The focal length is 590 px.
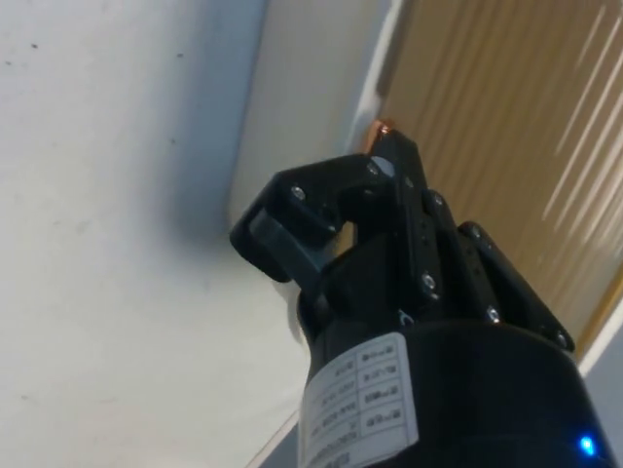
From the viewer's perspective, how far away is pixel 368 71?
30.6cm

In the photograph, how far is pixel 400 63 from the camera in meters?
0.304

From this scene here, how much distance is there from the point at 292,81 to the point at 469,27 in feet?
0.436

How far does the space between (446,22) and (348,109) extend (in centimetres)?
6.6

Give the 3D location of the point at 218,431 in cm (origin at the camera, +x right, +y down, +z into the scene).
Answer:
(-10.3, 20.2, 64.4)

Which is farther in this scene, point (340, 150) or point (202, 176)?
point (202, 176)

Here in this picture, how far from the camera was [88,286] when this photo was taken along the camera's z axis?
0.447 metres

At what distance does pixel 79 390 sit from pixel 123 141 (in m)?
0.224

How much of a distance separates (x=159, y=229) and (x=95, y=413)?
0.188 meters

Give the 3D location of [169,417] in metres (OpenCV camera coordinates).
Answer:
(-0.141, 0.170, 0.584)

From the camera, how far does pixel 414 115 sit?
30.6cm

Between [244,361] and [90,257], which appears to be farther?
[244,361]

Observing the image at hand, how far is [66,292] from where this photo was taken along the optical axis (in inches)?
17.30

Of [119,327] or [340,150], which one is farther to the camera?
[119,327]

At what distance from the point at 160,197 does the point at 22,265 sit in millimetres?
103

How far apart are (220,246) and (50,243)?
0.137 metres

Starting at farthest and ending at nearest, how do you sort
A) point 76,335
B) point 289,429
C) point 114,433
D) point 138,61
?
point 289,429, point 114,433, point 76,335, point 138,61

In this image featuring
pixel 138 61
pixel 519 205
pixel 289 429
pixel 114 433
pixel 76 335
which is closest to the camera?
pixel 519 205

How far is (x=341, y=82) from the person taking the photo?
332mm

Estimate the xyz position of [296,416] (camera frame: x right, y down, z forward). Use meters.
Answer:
(-0.021, 0.208, 0.718)

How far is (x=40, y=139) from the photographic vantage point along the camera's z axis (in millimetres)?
369

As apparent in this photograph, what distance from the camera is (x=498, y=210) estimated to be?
1.042 ft

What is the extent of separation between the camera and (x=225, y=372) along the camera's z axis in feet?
1.959
